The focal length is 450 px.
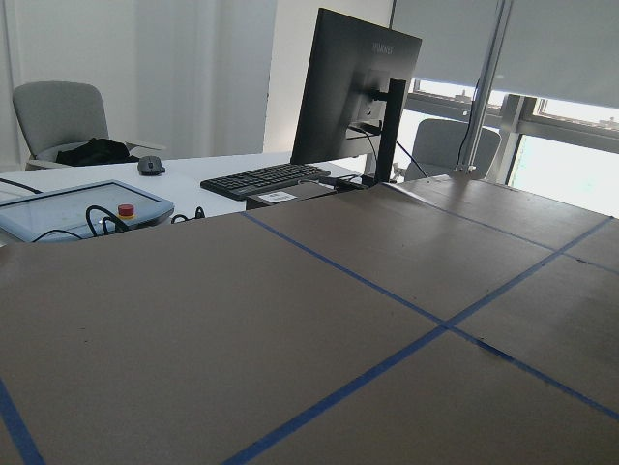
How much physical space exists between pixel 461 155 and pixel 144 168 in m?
0.855

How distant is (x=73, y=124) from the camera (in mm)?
1741

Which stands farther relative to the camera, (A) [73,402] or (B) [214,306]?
(B) [214,306]

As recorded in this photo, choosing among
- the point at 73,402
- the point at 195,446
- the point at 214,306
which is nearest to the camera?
the point at 195,446

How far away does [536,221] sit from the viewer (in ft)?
3.071

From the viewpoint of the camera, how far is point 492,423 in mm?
375

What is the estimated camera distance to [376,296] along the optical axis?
55.2cm

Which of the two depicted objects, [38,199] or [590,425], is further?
[38,199]

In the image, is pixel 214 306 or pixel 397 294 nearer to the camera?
pixel 214 306

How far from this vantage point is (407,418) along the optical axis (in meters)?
0.368

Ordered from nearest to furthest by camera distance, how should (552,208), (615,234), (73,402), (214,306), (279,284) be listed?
(73,402)
(214,306)
(279,284)
(615,234)
(552,208)

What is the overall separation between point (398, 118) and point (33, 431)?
969 mm

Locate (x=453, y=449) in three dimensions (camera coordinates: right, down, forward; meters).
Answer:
(0.111, 0.165, 0.345)

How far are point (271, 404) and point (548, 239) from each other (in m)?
0.689

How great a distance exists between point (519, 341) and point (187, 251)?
42.1cm

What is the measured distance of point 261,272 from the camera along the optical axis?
571mm

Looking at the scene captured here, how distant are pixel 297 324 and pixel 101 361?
0.623 feet

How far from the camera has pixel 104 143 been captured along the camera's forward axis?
1.732 m

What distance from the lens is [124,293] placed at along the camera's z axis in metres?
0.487

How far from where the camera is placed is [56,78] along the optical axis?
6.574 ft

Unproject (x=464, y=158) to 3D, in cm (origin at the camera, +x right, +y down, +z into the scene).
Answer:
(42.8, -21.0, 123.9)

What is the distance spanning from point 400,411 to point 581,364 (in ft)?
0.770

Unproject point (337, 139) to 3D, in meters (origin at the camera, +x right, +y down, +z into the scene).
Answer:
(0.063, -0.219, 1.033)
